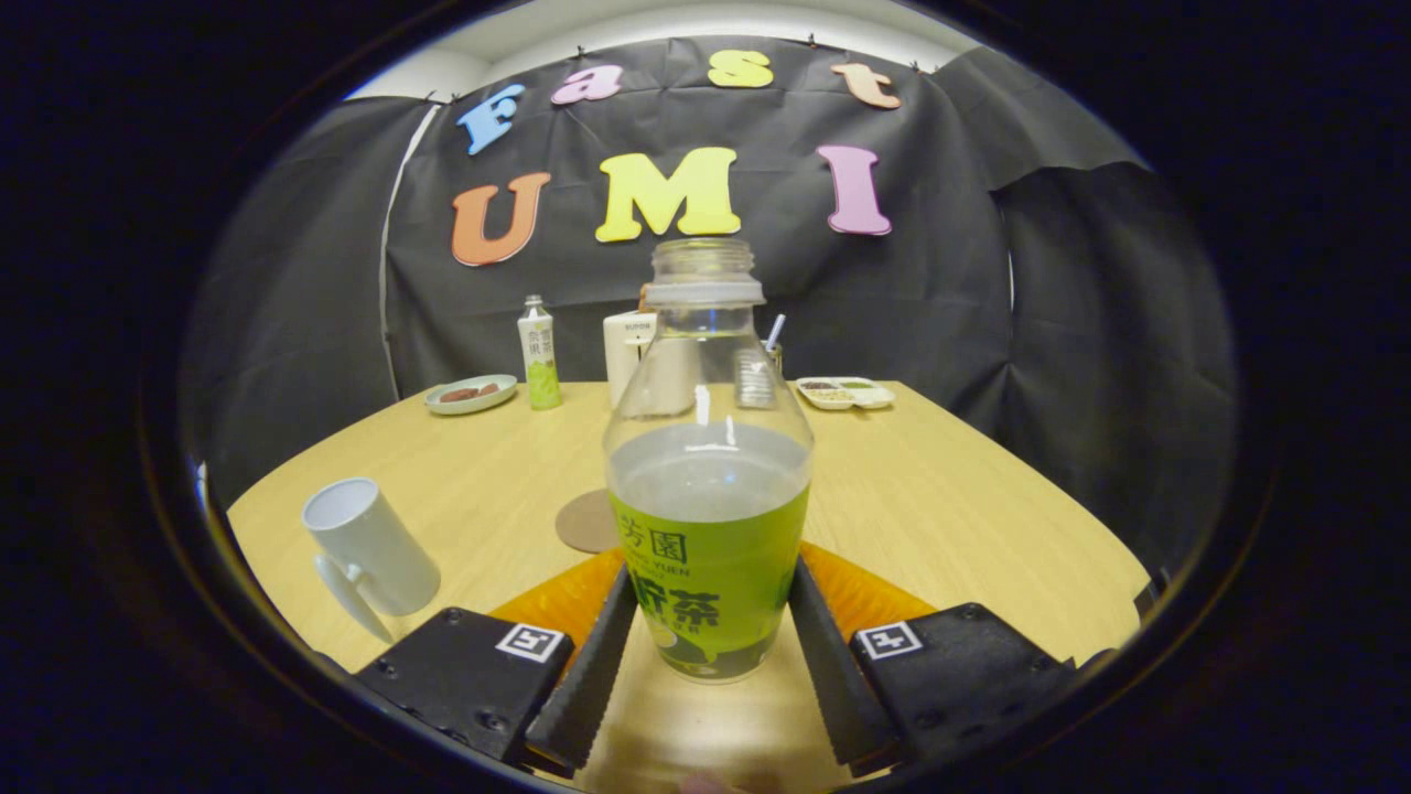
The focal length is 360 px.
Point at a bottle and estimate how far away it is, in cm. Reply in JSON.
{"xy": [708, 439], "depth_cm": 8.8}
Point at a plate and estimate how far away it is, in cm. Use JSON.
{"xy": [477, 404], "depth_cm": 52.8}
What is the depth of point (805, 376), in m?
0.751
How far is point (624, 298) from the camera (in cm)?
74.5
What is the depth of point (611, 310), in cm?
75.4
